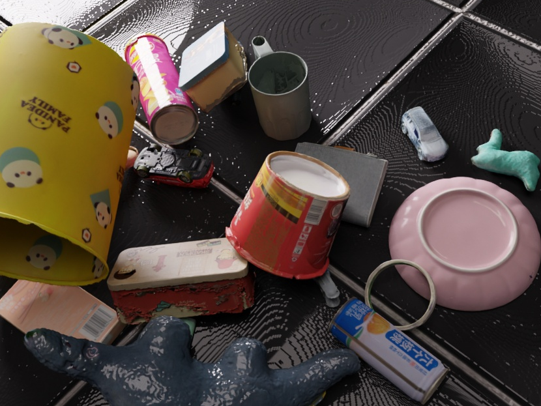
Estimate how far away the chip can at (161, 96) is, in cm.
89.9
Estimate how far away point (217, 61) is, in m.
0.856
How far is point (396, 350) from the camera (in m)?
0.659
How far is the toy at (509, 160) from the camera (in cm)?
82.1
